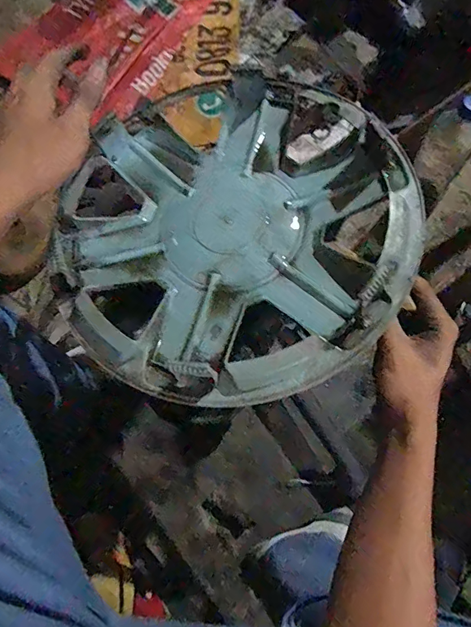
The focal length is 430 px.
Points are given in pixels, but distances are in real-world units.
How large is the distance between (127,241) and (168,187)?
72 millimetres

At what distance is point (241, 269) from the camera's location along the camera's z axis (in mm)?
413

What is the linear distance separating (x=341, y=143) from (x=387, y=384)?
0.800 feet

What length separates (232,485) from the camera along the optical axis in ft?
2.537

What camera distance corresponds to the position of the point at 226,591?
69.3 cm

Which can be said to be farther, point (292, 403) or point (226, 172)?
point (292, 403)

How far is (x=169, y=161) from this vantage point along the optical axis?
0.461 metres

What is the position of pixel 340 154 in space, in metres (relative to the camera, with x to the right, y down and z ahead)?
(0.108, -0.164, 0.432)

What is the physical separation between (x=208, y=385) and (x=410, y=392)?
175 millimetres

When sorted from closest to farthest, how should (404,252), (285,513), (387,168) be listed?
(404,252)
(387,168)
(285,513)

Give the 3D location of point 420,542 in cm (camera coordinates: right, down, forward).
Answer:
(15.2, 18.7, 35.4)

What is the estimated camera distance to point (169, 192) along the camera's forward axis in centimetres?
45.3

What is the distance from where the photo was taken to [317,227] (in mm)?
420

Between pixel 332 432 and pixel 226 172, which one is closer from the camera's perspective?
pixel 226 172

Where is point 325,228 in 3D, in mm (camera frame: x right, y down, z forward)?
(89, -84, 419)

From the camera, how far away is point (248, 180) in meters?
0.450

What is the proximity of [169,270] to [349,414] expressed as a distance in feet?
1.608

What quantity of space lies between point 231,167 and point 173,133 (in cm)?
7.5

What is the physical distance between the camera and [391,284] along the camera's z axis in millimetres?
366

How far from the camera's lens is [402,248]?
1.215 ft

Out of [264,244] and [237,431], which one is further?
[237,431]

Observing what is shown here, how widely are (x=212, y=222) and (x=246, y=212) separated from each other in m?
0.037

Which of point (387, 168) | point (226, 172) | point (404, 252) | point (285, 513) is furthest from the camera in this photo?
point (285, 513)
